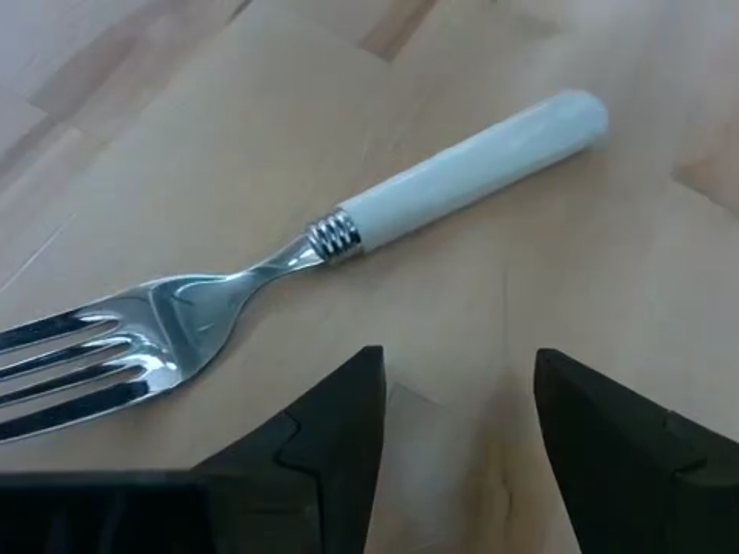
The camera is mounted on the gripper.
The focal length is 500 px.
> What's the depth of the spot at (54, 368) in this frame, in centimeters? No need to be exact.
11
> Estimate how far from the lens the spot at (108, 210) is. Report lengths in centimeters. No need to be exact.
12
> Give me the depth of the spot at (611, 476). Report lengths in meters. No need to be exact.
0.07
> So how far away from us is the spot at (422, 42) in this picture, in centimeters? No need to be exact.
15
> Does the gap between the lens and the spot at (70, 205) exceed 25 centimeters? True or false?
false
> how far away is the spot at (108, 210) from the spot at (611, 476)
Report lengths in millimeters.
116
